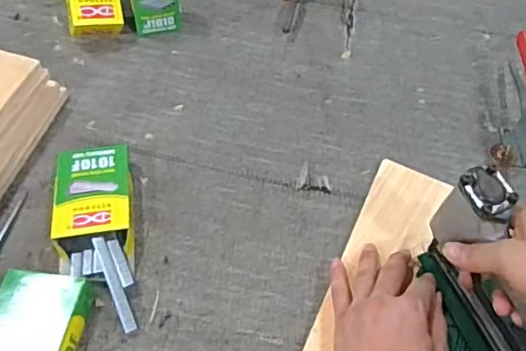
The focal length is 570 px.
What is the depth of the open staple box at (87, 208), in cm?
60.1
